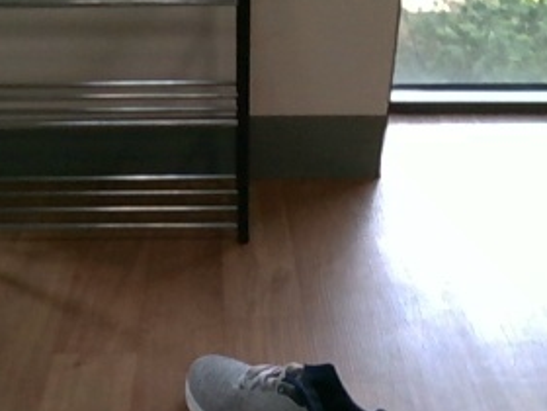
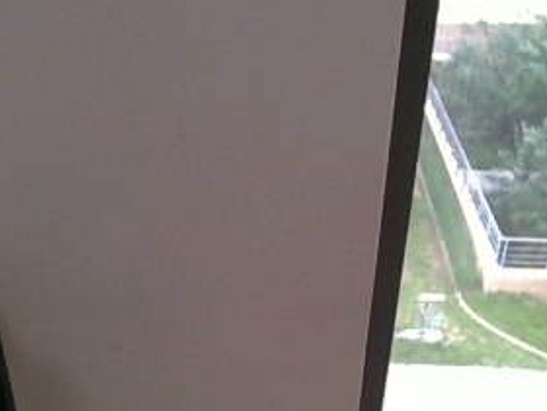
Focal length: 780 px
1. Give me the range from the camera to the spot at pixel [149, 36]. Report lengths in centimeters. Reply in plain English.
The camera is separated from the spot at pixel [149, 36] by 45 centimeters.
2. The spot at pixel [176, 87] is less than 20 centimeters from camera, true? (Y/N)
N
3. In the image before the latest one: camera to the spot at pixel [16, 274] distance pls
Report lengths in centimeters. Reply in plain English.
The depth of the spot at pixel [16, 274] is 111 centimeters.
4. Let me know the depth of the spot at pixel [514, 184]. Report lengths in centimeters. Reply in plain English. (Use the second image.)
The camera's distance to the spot at pixel [514, 184] comes out to 94 centimeters.
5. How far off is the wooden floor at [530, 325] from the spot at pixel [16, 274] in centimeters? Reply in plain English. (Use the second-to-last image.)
In the real scene, the spot at pixel [16, 274] and the wooden floor at [530, 325] are separated by 72 centimeters, point to point.
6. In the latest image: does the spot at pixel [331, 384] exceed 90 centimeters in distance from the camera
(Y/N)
N
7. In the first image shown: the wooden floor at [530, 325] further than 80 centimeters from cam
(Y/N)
Y
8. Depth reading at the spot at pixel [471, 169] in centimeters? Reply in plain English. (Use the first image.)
The camera depth at the spot at pixel [471, 169] is 153 centimeters.
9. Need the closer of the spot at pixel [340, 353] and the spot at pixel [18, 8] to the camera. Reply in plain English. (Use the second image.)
In the depth comparison of the spot at pixel [340, 353] and the spot at pixel [18, 8], the closer one is the spot at pixel [18, 8].
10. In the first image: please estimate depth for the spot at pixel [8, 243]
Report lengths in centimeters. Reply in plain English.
From the lens, the spot at pixel [8, 243] is about 120 centimeters away.
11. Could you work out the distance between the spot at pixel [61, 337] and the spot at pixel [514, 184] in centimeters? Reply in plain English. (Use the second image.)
The 3D distance between the spot at pixel [61, 337] and the spot at pixel [514, 184] comes to 60 centimeters.
